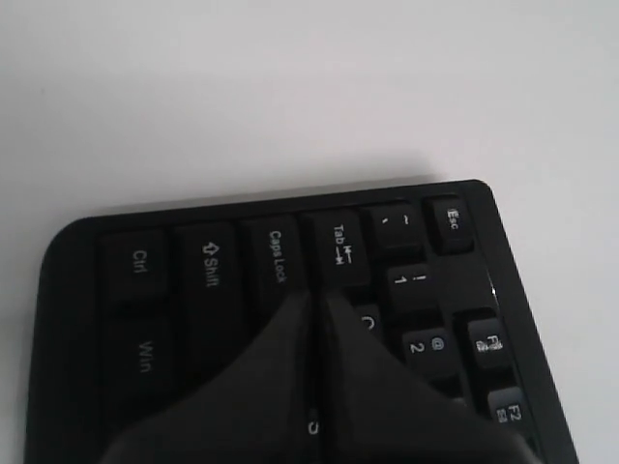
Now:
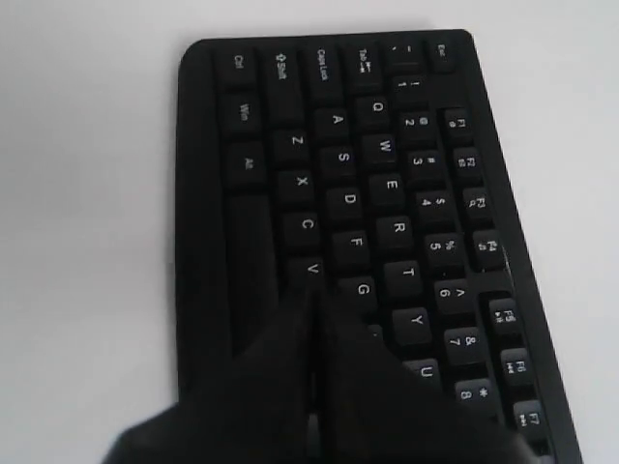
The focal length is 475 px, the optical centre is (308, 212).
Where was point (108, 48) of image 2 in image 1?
out of view
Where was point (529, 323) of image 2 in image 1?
out of view
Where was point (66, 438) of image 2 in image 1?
out of view
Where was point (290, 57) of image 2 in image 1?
[226, 245]
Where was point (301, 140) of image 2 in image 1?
hidden
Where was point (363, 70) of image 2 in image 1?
[340, 260]
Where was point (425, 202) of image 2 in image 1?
out of view
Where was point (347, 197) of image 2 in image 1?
out of view
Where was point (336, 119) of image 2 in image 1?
hidden
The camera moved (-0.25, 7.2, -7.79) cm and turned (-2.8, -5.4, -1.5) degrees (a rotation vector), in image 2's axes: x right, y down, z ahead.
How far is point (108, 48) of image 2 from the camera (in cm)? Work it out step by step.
Match in image 1: out of view, so can't triangulate
Depth ≈ 22.6 cm
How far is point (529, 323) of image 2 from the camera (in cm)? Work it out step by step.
Match in image 1: out of view, so can't triangulate
Depth ≈ 19.1 cm
